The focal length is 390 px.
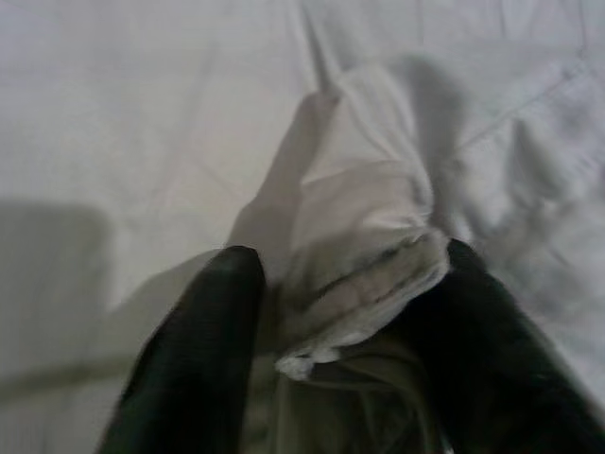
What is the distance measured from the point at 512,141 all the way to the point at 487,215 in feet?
0.07

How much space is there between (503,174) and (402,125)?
3.0 cm

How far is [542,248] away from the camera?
96mm

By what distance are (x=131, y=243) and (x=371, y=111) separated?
7.4cm

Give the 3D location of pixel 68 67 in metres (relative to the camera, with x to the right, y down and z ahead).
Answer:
(-0.061, -0.041, 0.095)

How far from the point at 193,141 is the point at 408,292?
7.3 centimetres

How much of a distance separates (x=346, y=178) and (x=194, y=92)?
5.1cm

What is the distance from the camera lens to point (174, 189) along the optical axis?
102mm

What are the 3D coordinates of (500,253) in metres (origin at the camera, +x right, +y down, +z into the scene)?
(0.049, 0.007, 0.097)

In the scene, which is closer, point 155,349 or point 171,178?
point 155,349

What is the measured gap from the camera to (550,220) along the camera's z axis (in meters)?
0.10

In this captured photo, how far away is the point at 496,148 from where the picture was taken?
0.10m

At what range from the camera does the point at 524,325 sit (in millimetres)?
60

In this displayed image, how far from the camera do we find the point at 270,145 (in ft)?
0.38

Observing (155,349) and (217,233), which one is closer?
(155,349)

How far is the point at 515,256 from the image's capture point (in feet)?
0.32

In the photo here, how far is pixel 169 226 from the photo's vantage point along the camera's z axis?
101 millimetres

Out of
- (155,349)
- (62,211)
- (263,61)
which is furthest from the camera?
(263,61)

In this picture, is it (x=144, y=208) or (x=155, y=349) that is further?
(x=144, y=208)

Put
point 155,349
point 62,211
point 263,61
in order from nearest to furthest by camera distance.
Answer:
1. point 155,349
2. point 62,211
3. point 263,61

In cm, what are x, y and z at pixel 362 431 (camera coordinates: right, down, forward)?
(1.1, 4.2, 7.7)

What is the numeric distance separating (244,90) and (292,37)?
24 millimetres

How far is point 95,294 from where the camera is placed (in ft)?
0.30
